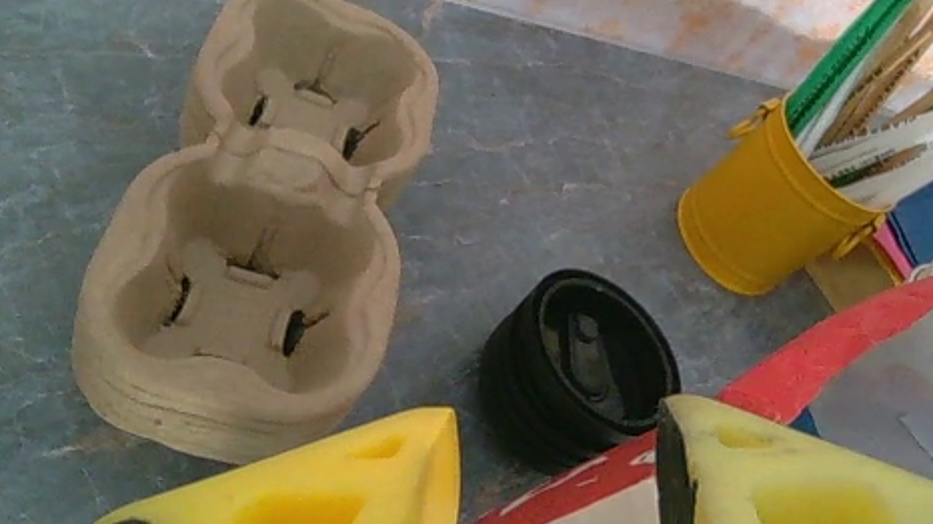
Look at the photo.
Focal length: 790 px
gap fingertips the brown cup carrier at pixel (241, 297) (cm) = 26.6
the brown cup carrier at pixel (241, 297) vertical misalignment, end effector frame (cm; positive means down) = 12.4
